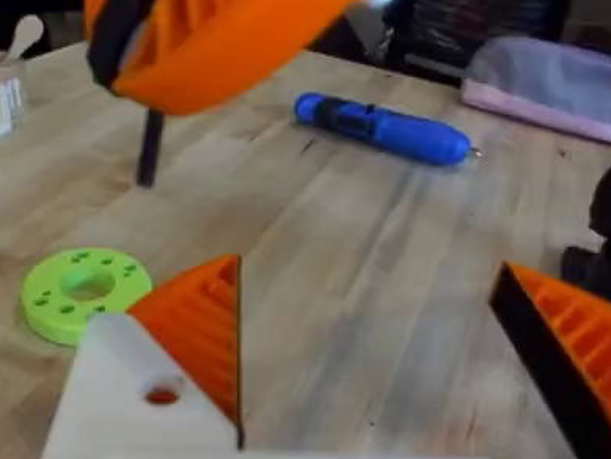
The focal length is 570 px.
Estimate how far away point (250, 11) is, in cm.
11.6
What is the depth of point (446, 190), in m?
0.607
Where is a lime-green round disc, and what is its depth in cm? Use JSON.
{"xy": [85, 283], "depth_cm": 41.6}
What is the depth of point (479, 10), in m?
1.658
